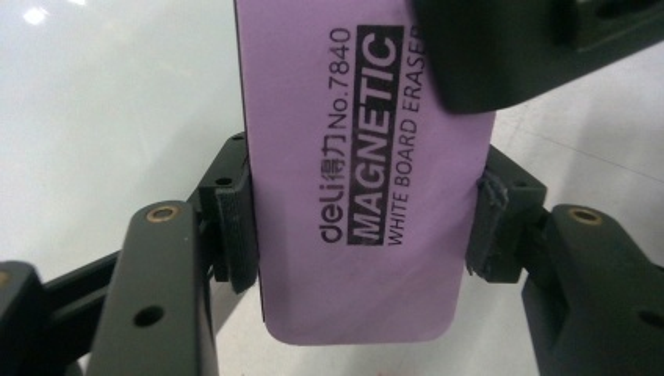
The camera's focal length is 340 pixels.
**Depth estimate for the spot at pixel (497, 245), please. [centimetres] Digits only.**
8.4

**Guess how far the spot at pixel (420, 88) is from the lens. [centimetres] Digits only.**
7.9

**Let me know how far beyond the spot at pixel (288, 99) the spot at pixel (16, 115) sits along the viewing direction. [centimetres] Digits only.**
18.3

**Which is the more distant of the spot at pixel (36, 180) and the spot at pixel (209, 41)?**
spot at pixel (209, 41)

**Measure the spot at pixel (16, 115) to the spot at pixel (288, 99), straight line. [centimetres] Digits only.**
30.0

